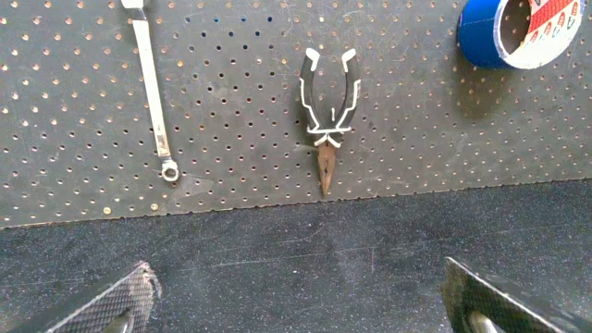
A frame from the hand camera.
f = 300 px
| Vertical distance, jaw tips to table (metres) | 0.16 |
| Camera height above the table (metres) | 0.24 |
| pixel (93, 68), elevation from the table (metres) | 0.17 |
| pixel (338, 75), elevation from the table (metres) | 0.16 |
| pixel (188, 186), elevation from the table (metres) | 0.04 |
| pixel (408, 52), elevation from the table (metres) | 0.18 |
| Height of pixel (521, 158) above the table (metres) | 0.04 |
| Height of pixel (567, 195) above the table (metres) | 0.00 |
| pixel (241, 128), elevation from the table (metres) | 0.10 |
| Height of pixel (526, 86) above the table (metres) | 0.14 |
